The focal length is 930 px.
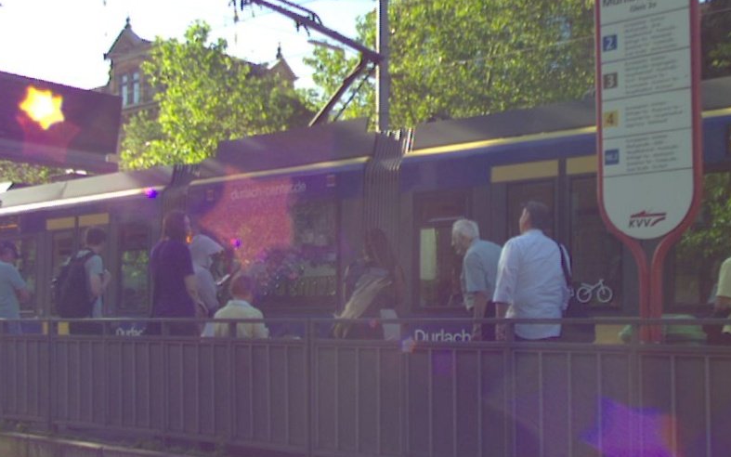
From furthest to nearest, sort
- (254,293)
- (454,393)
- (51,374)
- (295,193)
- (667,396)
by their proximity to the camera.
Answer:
(295,193) > (51,374) > (254,293) > (454,393) > (667,396)

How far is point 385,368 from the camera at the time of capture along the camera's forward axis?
5.49 meters

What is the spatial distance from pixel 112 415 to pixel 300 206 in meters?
4.41

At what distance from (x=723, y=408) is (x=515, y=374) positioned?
1054mm

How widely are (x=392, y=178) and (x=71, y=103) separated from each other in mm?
3619

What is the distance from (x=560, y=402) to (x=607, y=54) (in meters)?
1.81

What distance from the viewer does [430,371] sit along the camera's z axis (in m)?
5.33

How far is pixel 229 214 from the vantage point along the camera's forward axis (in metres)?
11.6

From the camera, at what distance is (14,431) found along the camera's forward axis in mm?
7908

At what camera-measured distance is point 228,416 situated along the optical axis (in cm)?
626

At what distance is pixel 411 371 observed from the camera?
17.7ft

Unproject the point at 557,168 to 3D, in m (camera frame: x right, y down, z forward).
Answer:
(1.83, -0.55, 9.03)

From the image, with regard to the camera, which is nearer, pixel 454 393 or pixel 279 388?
pixel 454 393

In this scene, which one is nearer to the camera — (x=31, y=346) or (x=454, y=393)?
(x=454, y=393)

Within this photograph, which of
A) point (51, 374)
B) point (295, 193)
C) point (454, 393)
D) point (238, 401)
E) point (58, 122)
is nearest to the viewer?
point (454, 393)

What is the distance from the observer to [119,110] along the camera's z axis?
10539 mm

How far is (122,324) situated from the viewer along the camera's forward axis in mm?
6962

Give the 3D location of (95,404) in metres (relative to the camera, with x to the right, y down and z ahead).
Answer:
(-2.13, 1.34, 7.14)

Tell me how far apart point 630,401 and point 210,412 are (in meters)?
3.02

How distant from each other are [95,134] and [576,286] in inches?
238

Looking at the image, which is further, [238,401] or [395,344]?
[238,401]

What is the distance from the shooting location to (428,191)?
9871 millimetres

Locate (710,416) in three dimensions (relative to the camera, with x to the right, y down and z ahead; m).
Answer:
(1.62, 0.87, 4.42)
